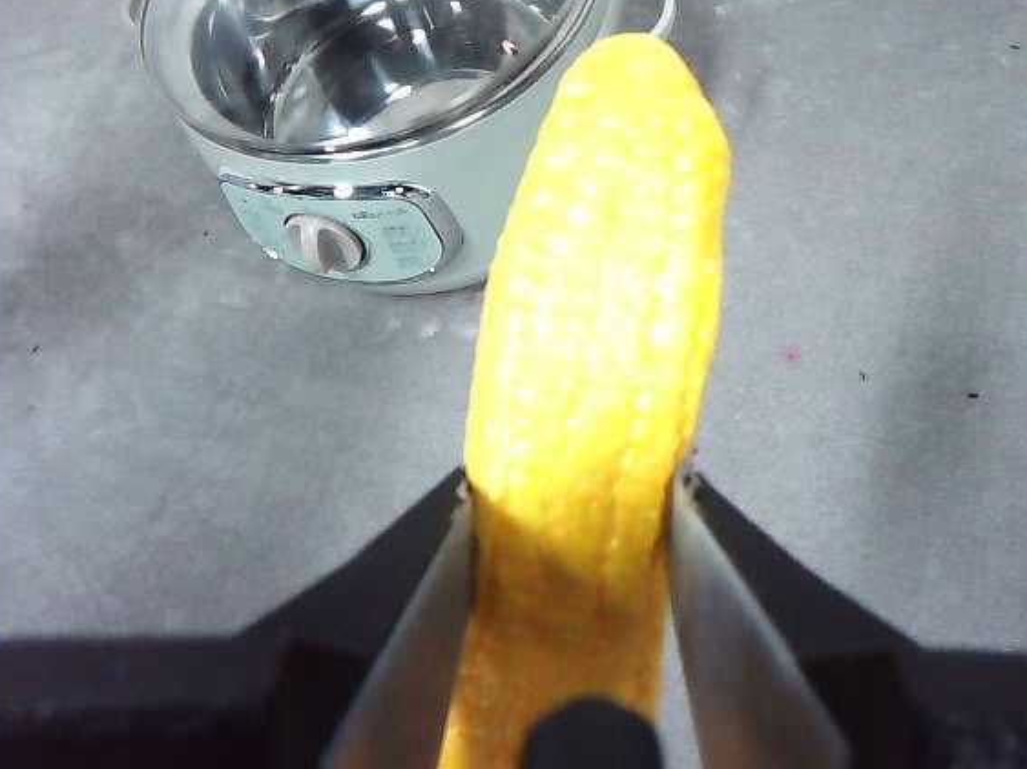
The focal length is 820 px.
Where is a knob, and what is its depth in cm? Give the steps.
Location: (321, 241)
Edges: (285, 233), (363, 259)
Apparent span = sqrt((363 - 285)^2 + (259 - 233)^2) = 82 px
True span ≈ 4.0 cm
Depth = focal length * true span / apparent span = 820 * 4.0 / 82 = 40.0 cm
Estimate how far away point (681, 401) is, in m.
0.116
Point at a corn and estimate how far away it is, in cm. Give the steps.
Location: (597, 336)
Edges: (471, 390), (694, 424)
Apparent span = sqrt((694 - 471)^2 + (424 - 390)^2) = 226 px
True span ≈ 3.3 cm
Depth = focal length * true span / apparent span = 820 * 3.3 / 226 = 12.0 cm
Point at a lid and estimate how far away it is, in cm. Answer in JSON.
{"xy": [285, 53], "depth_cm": 48.5}
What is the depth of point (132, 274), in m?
0.517
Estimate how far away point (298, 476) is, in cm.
43.9
